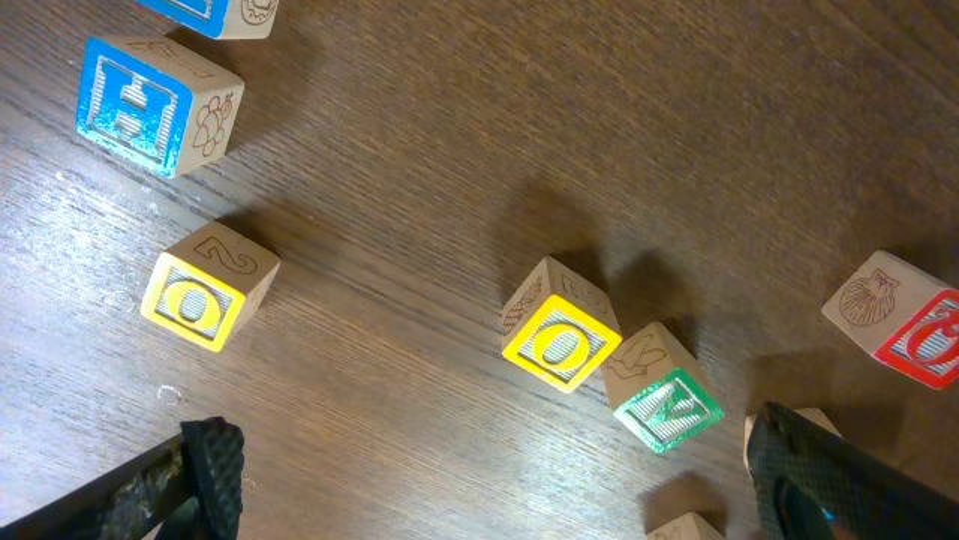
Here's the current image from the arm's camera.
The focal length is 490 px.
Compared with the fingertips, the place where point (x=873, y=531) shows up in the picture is lower.
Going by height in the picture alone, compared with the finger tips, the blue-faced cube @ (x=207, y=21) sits higher.
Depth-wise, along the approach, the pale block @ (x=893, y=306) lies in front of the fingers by 6.7 centimeters.
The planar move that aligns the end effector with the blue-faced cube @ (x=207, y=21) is 7.1 centimeters left and 7.5 centimeters up.
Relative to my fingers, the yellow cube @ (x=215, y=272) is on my left.
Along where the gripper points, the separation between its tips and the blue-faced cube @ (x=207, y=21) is 7.2 centimeters.
